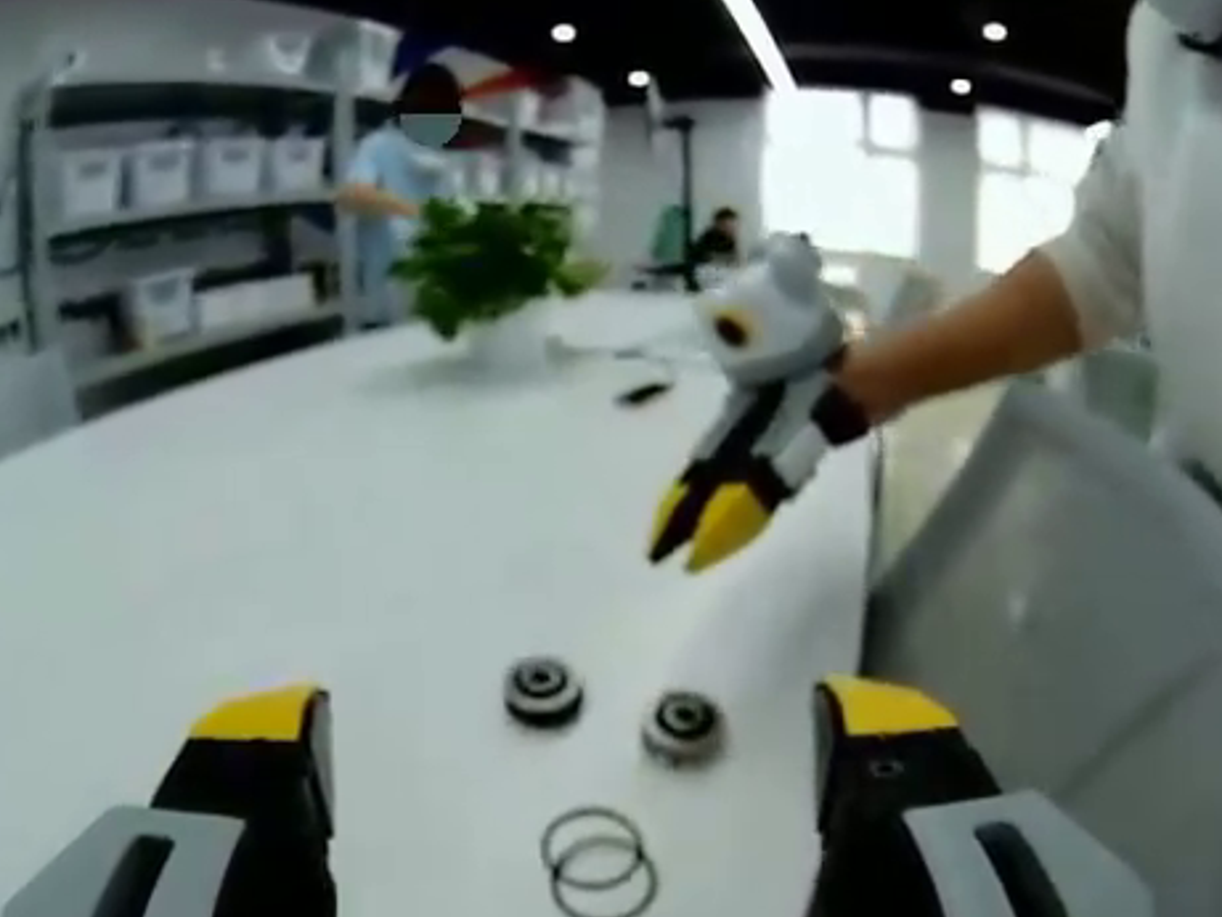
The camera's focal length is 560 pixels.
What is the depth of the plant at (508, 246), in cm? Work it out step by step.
True size ≈ 28.4 cm
Endpoints: (407, 281), (567, 226)
Apparent size = √((567 − 407)² + (281 − 226)²) = 169 px
Distance = focal length × true size / apparent size = 560 × 28.4 / 169 = 94.1 cm
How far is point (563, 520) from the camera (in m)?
0.48
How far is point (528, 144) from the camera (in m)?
3.99
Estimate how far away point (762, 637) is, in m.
0.33
